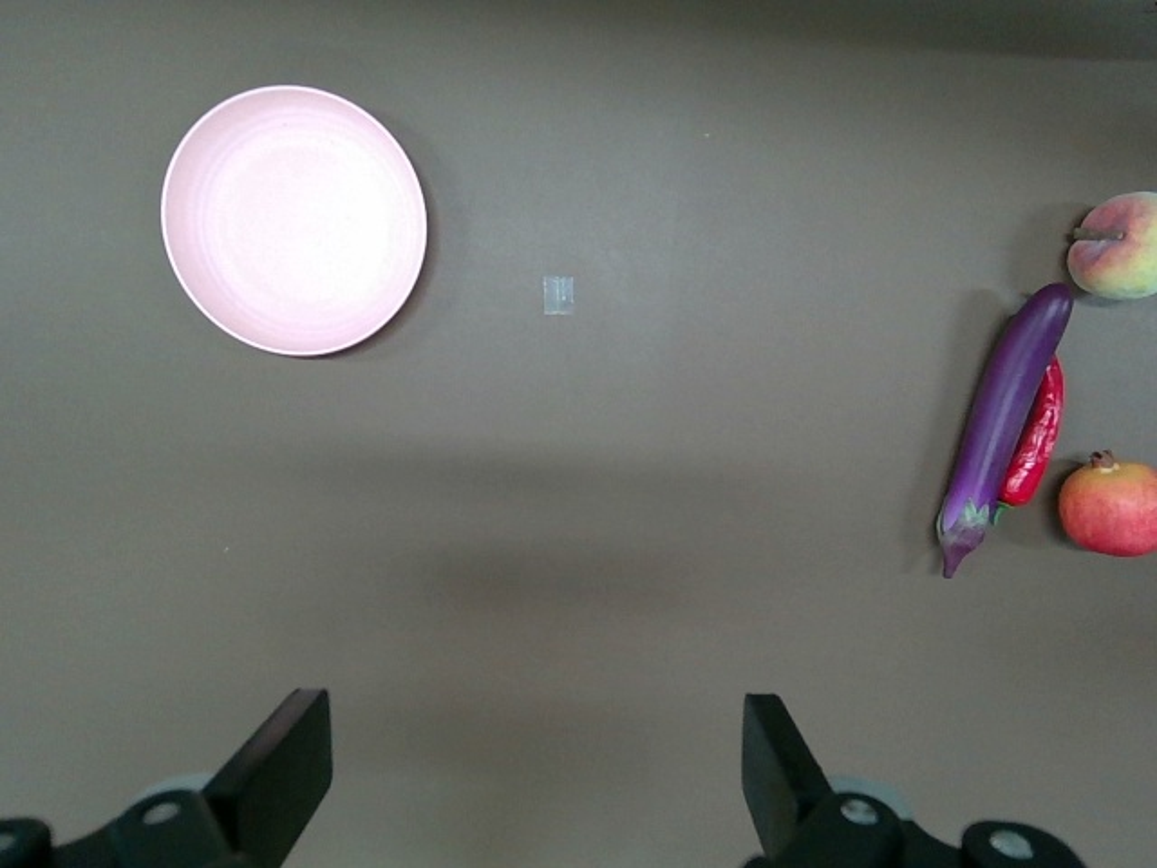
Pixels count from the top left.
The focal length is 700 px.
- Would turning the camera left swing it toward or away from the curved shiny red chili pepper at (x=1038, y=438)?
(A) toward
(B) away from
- B
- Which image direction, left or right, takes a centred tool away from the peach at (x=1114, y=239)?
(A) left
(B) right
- A
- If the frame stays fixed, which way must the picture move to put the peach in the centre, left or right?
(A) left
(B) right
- A
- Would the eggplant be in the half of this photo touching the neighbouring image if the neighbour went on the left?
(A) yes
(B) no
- B
